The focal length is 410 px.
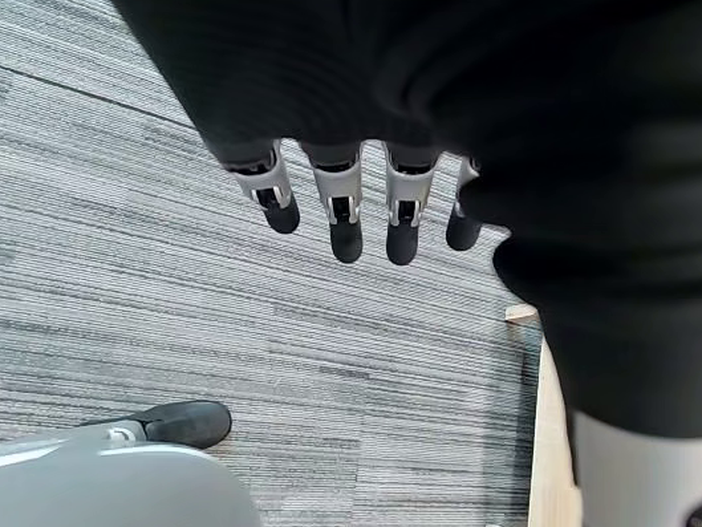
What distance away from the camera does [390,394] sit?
0.639 m

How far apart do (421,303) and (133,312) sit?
1.382 ft

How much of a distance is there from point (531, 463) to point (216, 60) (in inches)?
32.65

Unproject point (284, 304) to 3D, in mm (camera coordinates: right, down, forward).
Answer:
(-99, 63, 631)

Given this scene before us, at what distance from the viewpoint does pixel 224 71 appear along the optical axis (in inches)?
2.71

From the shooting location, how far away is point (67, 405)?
0.529 meters

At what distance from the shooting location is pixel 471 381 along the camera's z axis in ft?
2.275

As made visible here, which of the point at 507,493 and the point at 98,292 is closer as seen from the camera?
the point at 98,292

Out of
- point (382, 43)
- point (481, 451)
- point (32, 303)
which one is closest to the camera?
point (382, 43)

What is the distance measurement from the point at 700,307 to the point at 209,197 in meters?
0.658

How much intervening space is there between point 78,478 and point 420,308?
0.544 meters

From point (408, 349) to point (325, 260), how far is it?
196 millimetres

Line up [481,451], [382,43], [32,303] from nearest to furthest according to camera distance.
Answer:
[382,43] → [32,303] → [481,451]

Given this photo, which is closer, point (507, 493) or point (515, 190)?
point (515, 190)

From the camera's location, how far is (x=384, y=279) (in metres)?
0.668

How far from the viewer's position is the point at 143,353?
0.567 meters

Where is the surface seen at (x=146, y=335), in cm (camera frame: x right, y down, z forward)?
(-27.2, 9.8, 57.5)

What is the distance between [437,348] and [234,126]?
643 mm

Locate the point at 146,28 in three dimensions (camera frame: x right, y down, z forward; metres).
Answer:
(-0.030, -0.035, 0.068)

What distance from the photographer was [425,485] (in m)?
0.635

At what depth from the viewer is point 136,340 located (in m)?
0.569

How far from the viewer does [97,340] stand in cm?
55.7

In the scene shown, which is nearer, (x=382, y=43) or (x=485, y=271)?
(x=382, y=43)
